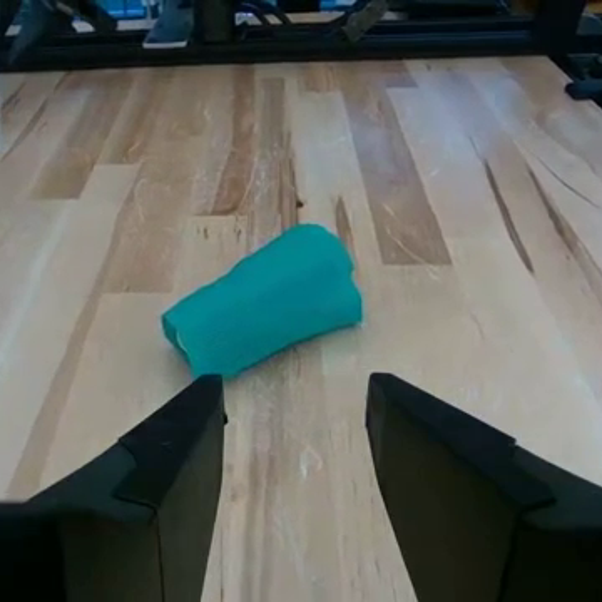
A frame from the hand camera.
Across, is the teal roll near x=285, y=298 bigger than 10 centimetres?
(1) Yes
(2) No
2
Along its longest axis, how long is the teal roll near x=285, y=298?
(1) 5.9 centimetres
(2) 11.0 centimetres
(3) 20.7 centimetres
2
